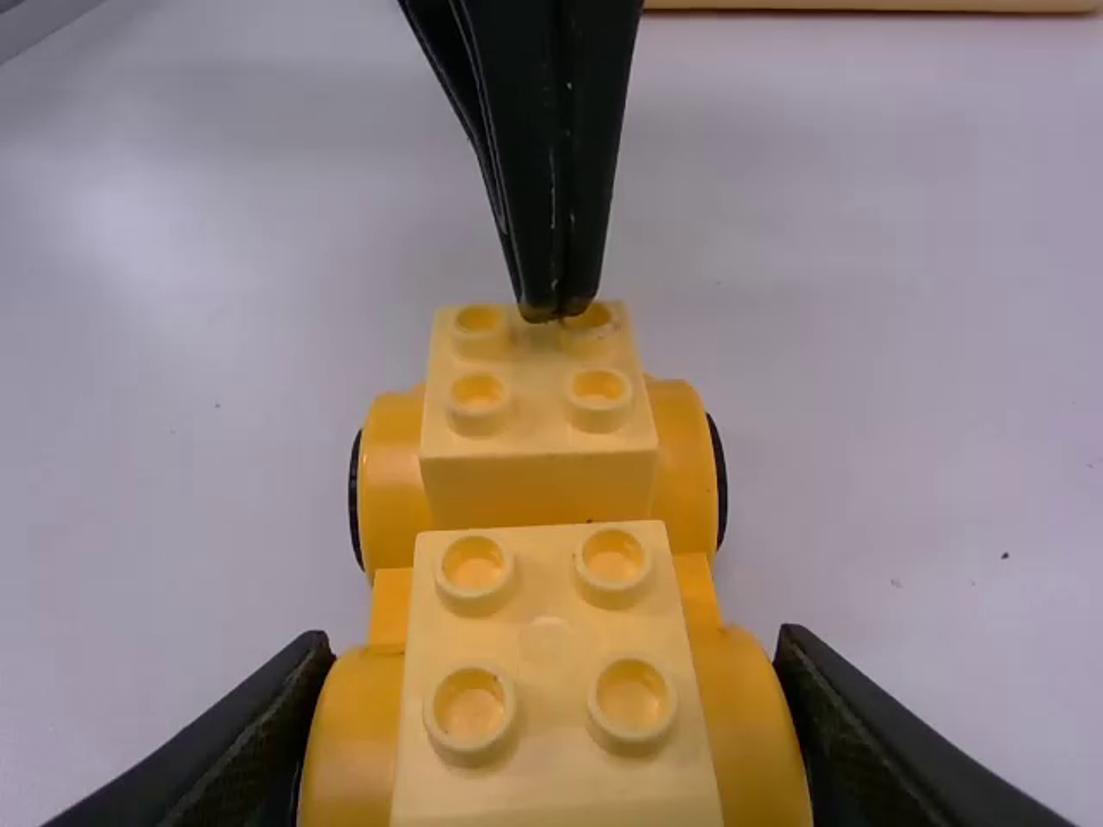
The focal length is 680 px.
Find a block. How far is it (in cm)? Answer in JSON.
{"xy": [548, 714], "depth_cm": 7.1}
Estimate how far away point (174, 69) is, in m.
0.291
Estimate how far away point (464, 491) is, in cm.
9.4
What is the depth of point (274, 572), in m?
0.124
